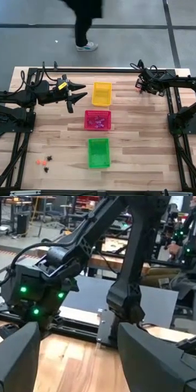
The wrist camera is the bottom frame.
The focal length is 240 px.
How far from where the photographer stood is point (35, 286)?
0.434m

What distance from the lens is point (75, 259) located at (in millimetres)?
463

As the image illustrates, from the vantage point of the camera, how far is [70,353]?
617mm

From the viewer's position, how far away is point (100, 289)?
5.278 ft

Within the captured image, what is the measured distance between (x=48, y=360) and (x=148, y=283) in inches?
55.72

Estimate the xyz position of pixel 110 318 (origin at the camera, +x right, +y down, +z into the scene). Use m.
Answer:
(0.033, 0.072, 0.732)

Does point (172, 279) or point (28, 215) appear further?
point (28, 215)

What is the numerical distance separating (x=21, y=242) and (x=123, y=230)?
3.740 metres

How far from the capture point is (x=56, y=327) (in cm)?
69.2

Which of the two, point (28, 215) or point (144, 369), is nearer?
point (144, 369)

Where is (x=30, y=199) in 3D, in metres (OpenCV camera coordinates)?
(-1.518, -2.127, 5.250)

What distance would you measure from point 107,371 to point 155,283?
4.475 feet

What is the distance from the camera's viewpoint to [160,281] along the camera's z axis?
1.867m

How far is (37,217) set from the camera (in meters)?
5.582

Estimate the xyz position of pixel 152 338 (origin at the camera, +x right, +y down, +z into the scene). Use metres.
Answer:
(0.019, 0.016, 0.091)

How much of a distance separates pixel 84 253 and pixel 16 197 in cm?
549.2

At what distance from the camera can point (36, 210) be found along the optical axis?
5.443 meters

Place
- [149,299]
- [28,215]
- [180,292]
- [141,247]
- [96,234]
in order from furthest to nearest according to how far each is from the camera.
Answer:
[28,215] → [180,292] → [149,299] → [141,247] → [96,234]

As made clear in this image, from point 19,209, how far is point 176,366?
6.130 m

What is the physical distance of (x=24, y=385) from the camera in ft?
0.244

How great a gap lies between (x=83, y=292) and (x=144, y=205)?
1.144m

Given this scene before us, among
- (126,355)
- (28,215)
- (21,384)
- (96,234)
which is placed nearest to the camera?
(21,384)

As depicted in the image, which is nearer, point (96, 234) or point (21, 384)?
point (21, 384)
